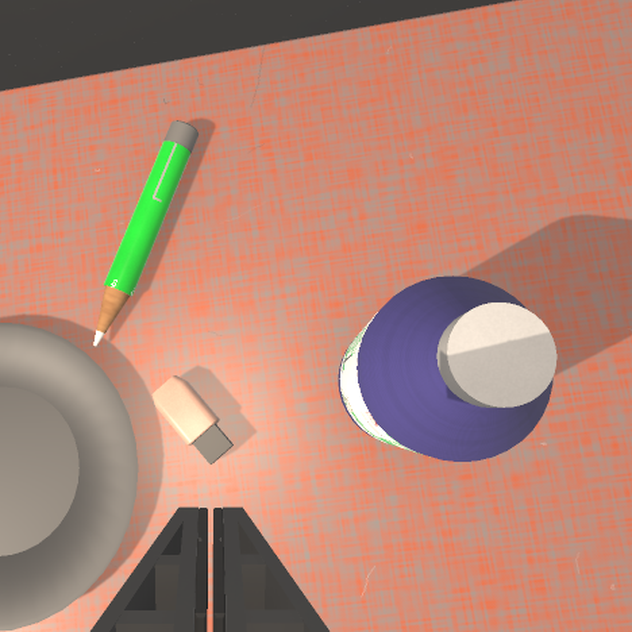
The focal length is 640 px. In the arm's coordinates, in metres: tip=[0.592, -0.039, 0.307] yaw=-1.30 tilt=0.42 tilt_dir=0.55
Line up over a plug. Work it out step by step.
Plug: pixel (192, 417)
Going straight down, the gripper lands at: (262, 460)
Offset right in the image ≈ -0.035 m
Offset up in the image ≈ 0.022 m
Image right, in the arm's axes = (cos(yaw), sin(yaw)) = (cos(-1.30), sin(-1.30)) = (0.267, -0.964)
Image up, in the arm's axes = (-sin(yaw), cos(yaw)) = (0.964, 0.267)
Move = offset right × image right + offset up × image up = -0.035 × (0.267, -0.964) + 0.022 × (0.964, 0.267) = (0.012, 0.040) m
Target = tip + move = (0.592, -0.039) + (0.012, 0.040) = (0.604, 0.001) m
Distance to move = √(0.012² + 0.040²) = 0.042 m
Lined up already (within 0.02 m)? 0.042 ≥ 0.02, so no
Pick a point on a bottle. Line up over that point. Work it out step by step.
Bottle: pixel (465, 358)
Going straight down, the gripper lands at: (262, 460)
Offset right in the image ≈ 0.065 m
Offset up in the image ≈ 0.041 m
Image right, in the arm's axes = (cos(yaw), sin(yaw)) = (cos(-1.30), sin(-1.30)) = (0.267, -0.964)
Image up, in the arm's axes = (-sin(yaw), cos(yaw)) = (0.964, 0.267)
Move = offset right × image right + offset up × image up = 0.065 × (0.267, -0.964) + 0.041 × (0.964, 0.267) = (0.057, -0.052) m
Target = tip + move = (0.592, -0.039) + (0.057, -0.052) = (0.649, -0.091) m
Distance to move = √(0.057² + (-0.052)²) = 0.077 m
Lined up already (within 0.02 m)? 0.077 ≥ 0.02, so no
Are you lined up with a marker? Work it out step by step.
Marker: pixel (146, 222)
Going straight down, the gripper lands at: (262, 460)
Offset right in the image ≈ -0.063 m
Offset up in the image ≈ 0.131 m
Image right, in the arm's axes = (cos(yaw), sin(yaw)) = (cos(-1.30), sin(-1.30)) = (0.267, -0.964)
Image up, in the arm's axes = (-sin(yaw), cos(yaw)) = (0.964, 0.267)
Move = offset right × image right + offset up × image up = -0.063 × (0.267, -0.964) + 0.131 × (0.964, 0.267) = (0.109, 0.096) m
Target = tip + move = (0.592, -0.039) + (0.109, 0.096) = (0.701, 0.057) m
Distance to move = √(0.109² + 0.096²) = 0.145 m
Lined up (within 0.02 m)? 0.145 ≥ 0.02, so no
